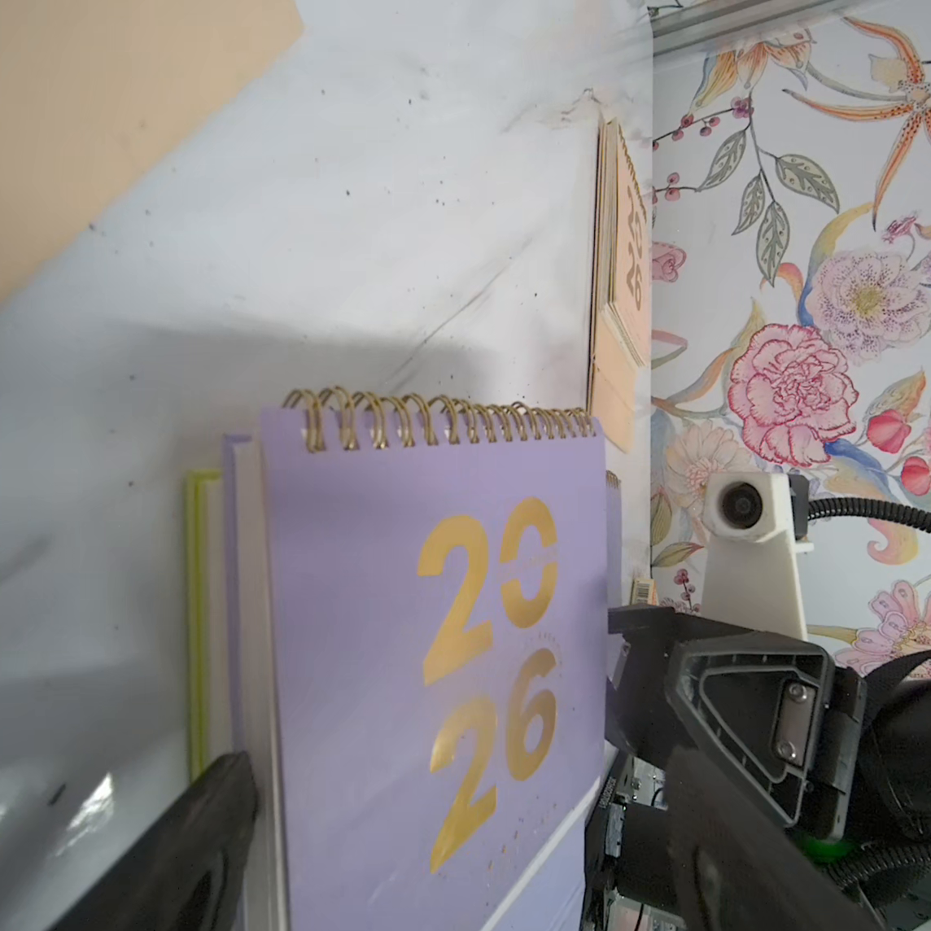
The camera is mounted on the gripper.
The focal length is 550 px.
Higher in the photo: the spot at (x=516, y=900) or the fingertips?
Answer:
the fingertips
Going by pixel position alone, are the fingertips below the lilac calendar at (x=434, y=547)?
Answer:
yes
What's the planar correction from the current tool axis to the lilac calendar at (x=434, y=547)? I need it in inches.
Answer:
left by 0.2 in and up by 0.8 in
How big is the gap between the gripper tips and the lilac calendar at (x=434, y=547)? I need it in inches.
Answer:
roughly 1.7 in
